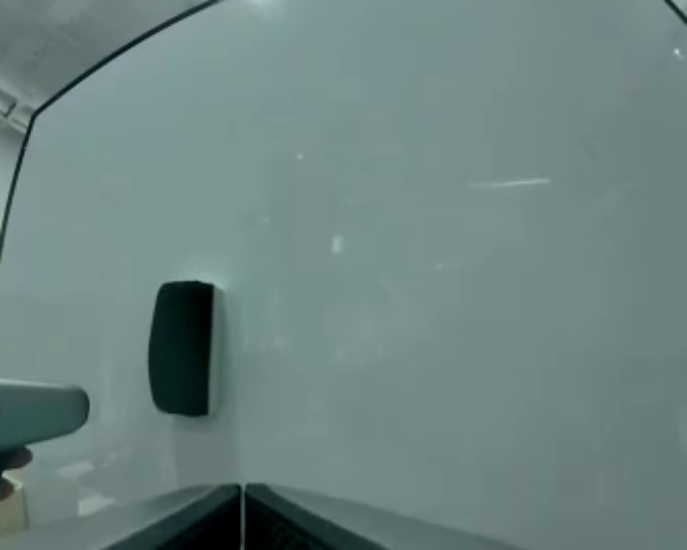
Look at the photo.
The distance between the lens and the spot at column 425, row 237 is 24.8 cm.
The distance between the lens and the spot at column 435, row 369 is 21.8 cm.
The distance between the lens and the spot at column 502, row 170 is 25.9 cm.
